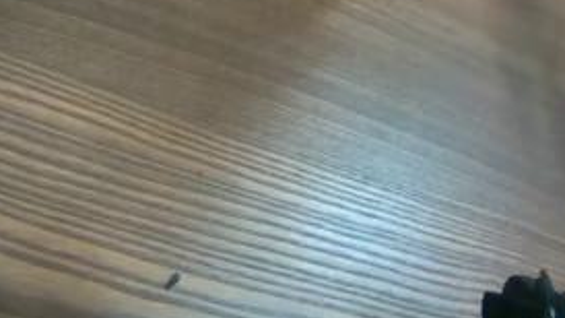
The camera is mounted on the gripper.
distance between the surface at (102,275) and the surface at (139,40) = 153 mm.
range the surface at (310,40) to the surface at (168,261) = 183 mm.
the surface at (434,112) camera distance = 543 mm.
